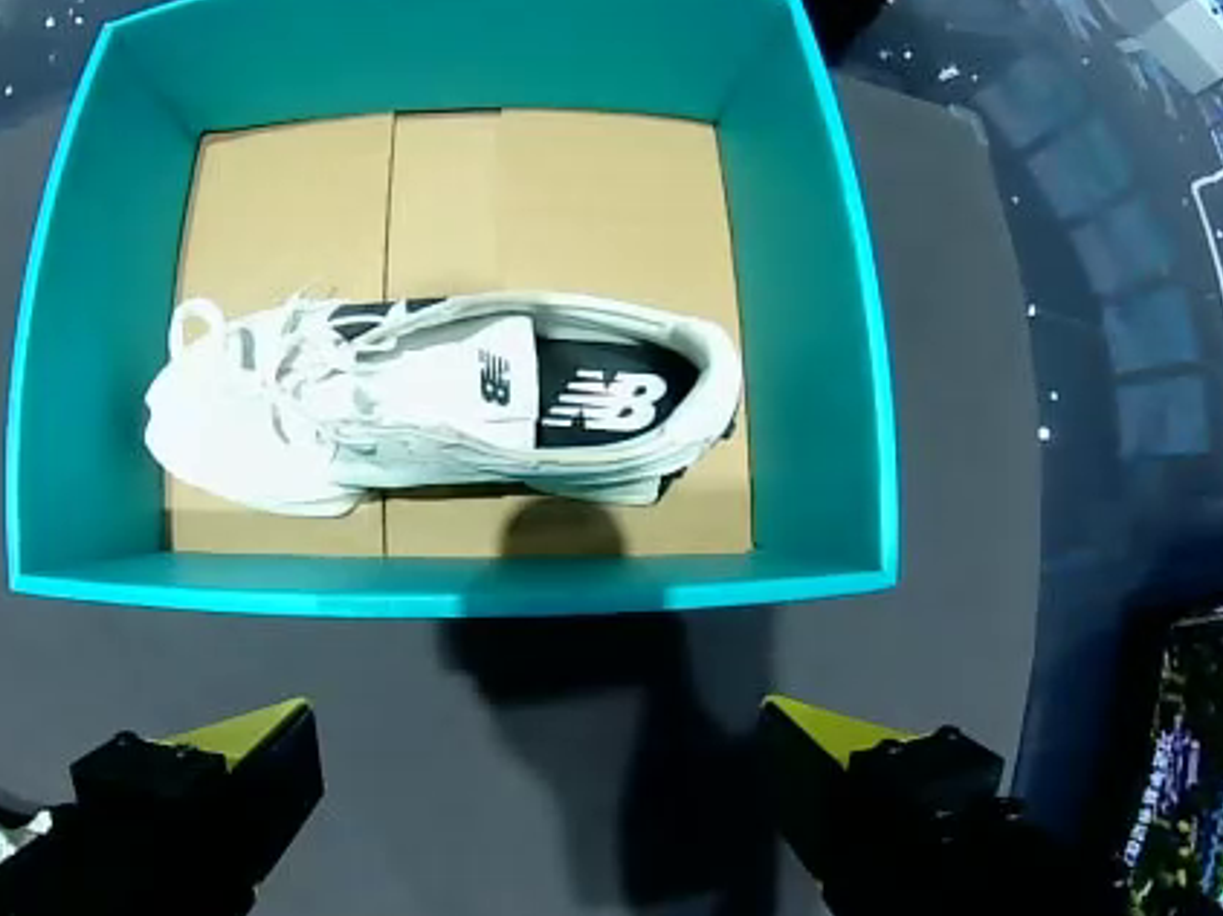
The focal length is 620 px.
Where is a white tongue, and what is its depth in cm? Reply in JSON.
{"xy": [462, 375], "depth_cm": 24.0}
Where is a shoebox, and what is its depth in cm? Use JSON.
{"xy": [439, 126], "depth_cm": 34.0}
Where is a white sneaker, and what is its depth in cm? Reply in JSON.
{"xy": [308, 404], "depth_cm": 23.9}
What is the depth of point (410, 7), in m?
0.241
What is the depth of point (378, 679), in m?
0.336
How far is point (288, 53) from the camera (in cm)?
26.5
